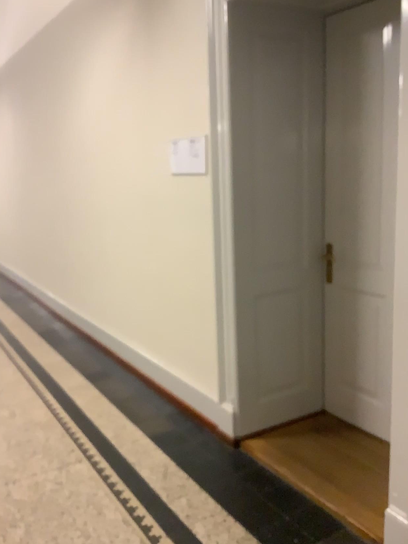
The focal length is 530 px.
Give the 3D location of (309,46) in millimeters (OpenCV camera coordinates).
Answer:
(585, -1245, 2899)

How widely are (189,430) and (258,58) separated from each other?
2.13 metres

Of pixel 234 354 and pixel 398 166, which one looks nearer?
pixel 398 166

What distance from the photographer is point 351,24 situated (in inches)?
108

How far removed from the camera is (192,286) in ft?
10.8

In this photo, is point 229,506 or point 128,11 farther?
point 128,11

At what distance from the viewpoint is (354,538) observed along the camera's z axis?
2.24m

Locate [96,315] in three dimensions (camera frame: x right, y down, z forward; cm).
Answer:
(-99, 40, 490)

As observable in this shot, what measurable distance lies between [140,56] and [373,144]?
5.65ft

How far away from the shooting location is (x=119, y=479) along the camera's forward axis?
2.72 meters

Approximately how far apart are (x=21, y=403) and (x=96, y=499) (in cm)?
131

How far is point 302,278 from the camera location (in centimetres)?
312

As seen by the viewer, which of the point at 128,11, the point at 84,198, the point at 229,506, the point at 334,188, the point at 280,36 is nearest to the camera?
the point at 229,506

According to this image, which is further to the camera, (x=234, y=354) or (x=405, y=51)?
(x=234, y=354)

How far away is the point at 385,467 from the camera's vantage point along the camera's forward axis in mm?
2686

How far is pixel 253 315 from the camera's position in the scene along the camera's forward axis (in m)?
2.92

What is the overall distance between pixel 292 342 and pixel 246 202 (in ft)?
2.97

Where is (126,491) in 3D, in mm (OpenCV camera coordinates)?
(-380, 1073, 2619)

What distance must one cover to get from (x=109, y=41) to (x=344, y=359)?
2844 millimetres

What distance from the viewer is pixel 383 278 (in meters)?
2.76

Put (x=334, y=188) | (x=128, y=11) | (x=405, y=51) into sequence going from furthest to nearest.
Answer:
(x=128, y=11), (x=334, y=188), (x=405, y=51)

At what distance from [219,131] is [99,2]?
6.62ft

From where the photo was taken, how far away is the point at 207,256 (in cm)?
307
